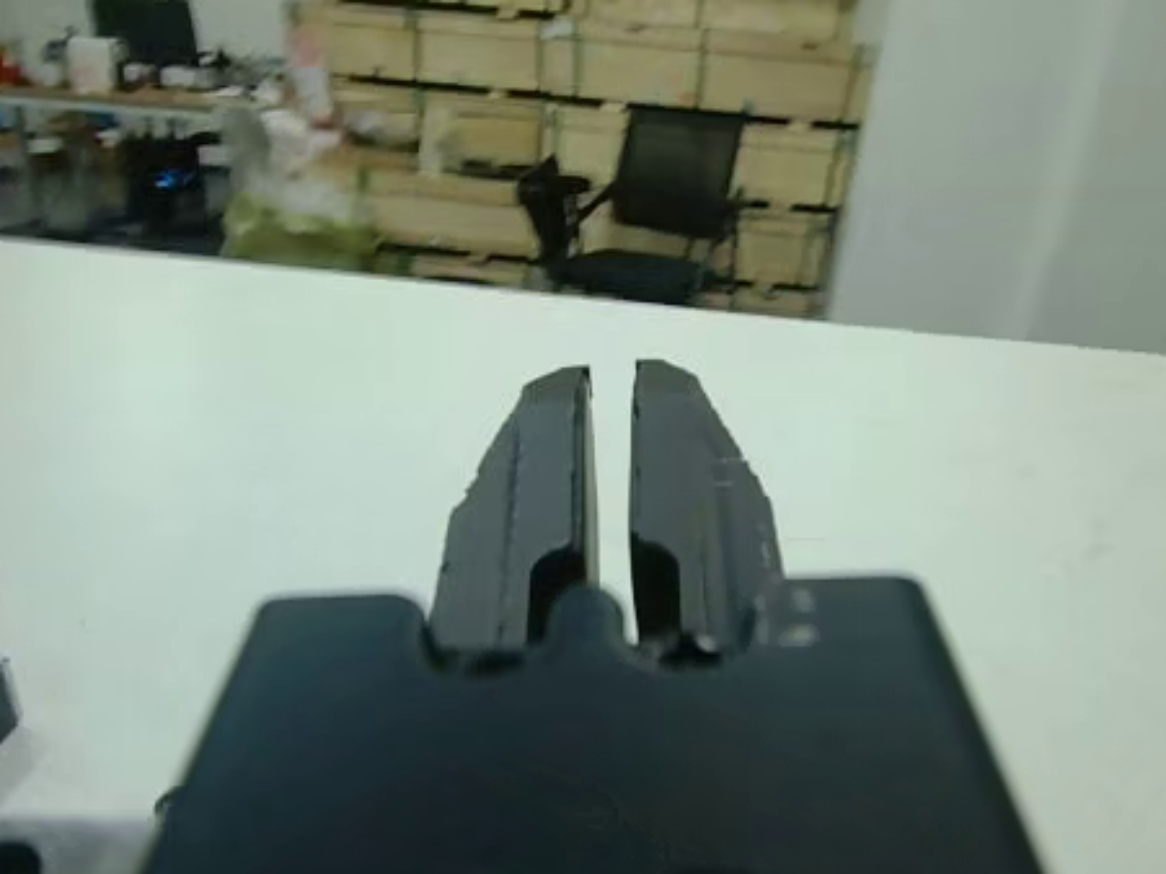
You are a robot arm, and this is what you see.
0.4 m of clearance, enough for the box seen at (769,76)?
yep
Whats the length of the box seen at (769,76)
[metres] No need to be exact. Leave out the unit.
0.4
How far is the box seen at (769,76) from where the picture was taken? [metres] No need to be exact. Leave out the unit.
2.3
